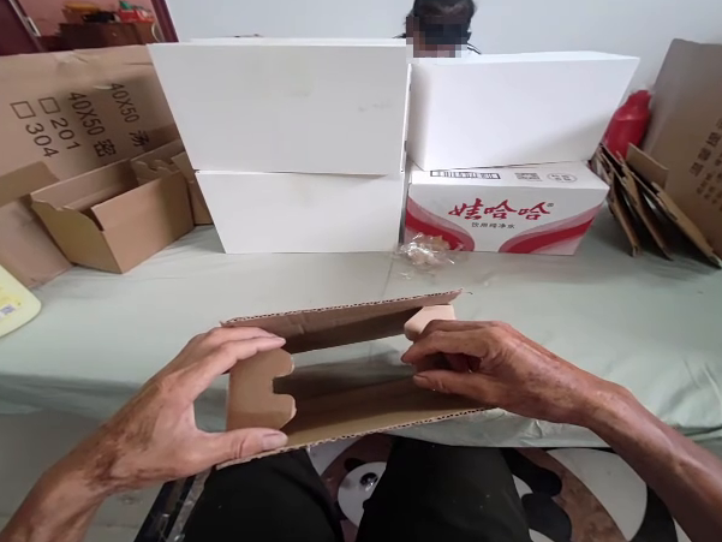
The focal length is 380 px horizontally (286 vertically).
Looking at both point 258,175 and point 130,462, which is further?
point 258,175

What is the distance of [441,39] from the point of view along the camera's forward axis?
1.078 meters

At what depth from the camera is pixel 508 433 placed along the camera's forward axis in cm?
48.9

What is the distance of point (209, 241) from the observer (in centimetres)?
80.3

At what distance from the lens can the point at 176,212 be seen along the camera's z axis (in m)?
0.785

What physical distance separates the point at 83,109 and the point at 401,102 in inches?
22.46

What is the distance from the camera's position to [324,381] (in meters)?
0.483

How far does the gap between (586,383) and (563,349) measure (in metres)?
0.321

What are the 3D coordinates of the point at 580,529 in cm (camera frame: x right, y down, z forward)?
(42.8, 66.4, 76.1)

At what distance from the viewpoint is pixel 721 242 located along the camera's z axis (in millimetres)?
730

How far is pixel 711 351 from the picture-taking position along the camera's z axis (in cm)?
54.7

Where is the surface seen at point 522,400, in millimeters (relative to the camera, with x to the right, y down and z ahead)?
(111, 117, 263)

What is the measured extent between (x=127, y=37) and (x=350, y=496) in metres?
5.677

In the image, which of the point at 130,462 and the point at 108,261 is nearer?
the point at 130,462

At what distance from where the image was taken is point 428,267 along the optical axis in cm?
69.8

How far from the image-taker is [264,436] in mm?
260

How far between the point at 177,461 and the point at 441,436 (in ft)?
1.281

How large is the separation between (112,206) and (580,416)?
70.4 cm

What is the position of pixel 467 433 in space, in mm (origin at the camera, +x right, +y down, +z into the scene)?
(141, 284, 514)

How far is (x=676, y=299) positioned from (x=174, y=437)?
2.512 ft
